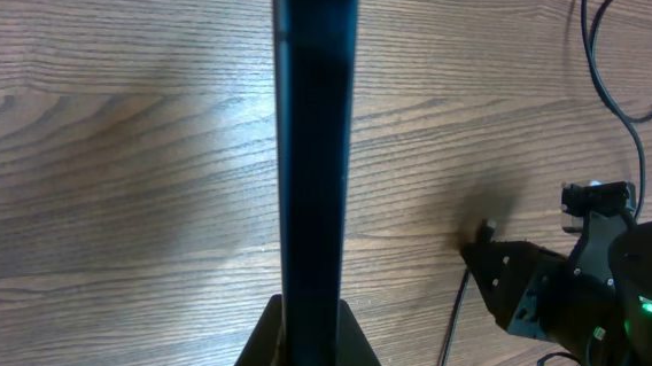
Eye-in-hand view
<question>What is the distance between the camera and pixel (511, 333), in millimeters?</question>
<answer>It's about 281 mm away.</answer>
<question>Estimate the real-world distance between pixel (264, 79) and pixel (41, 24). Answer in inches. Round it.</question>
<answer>Looks like 6 in.</answer>
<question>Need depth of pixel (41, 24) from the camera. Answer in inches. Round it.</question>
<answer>Somewhere near 9 in.</answer>
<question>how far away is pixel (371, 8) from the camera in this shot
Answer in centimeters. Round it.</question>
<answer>Its depth is about 31 cm.</answer>
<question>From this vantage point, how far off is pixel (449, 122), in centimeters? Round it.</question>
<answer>35 cm, roughly.</answer>
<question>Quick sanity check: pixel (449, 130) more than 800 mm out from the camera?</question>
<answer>no</answer>
